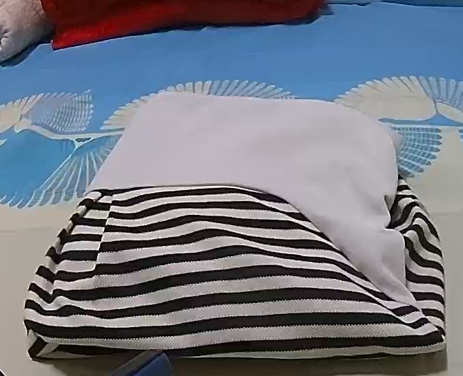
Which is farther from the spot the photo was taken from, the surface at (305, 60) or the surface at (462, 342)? the surface at (305, 60)
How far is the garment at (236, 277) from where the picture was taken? 318 millimetres
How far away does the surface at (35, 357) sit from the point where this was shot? 337 millimetres
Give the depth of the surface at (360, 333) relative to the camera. 298 millimetres
